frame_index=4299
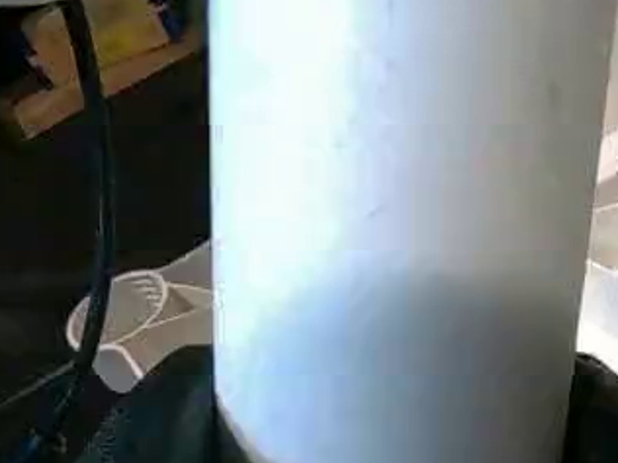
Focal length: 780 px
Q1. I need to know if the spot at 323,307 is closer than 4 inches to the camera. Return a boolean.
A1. true

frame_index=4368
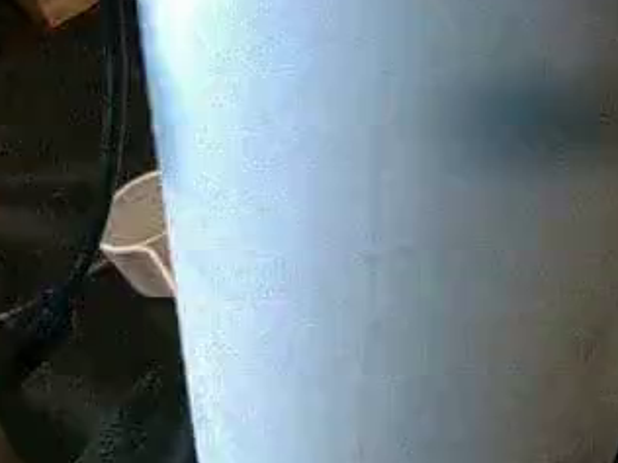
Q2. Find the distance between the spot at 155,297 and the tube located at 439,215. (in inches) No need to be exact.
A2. 15

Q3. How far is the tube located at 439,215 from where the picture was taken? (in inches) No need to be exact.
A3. 2

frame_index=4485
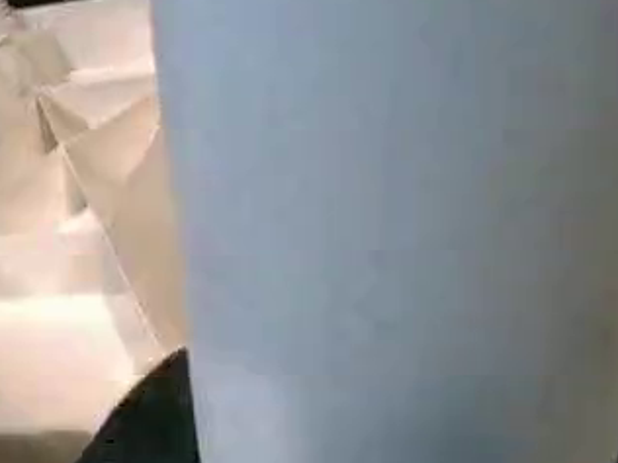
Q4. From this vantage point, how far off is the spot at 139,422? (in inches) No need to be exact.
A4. 3

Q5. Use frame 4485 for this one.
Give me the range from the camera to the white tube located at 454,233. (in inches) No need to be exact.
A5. 2

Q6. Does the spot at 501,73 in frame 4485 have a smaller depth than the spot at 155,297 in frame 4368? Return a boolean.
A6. true

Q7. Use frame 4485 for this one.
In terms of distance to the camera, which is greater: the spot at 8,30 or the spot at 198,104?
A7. spot at 8,30

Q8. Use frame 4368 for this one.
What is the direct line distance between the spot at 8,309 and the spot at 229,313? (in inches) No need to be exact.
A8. 17

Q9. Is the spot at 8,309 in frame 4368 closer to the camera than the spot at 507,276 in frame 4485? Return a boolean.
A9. false

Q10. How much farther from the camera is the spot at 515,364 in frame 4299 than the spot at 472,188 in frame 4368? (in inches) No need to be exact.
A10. 1

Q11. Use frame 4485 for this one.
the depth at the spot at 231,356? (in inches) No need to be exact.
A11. 2

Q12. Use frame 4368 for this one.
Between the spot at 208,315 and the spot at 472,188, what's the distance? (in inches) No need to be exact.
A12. 1

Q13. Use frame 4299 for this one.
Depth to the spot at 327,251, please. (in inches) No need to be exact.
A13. 3

